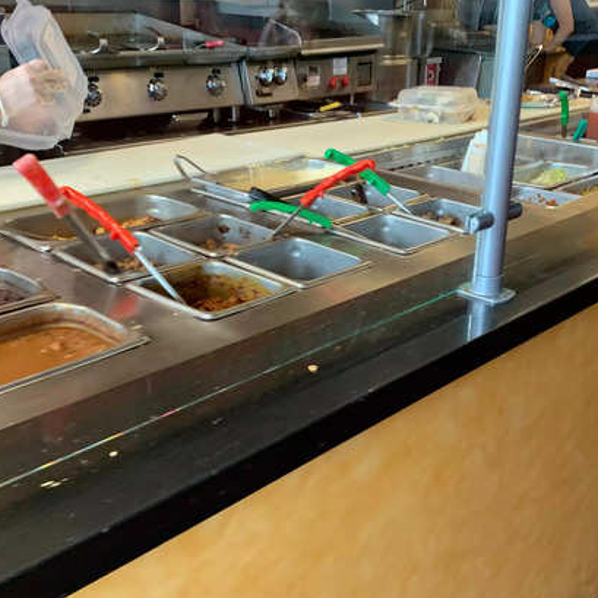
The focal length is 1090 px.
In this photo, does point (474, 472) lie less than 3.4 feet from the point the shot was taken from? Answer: No.
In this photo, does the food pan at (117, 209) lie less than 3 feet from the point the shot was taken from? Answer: No.
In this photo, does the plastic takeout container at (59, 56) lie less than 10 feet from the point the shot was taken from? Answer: Yes.
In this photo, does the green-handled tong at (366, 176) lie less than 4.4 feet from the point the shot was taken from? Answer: No.
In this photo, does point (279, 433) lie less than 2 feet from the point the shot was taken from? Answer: No.
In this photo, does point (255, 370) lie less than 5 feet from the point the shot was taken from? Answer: Yes.
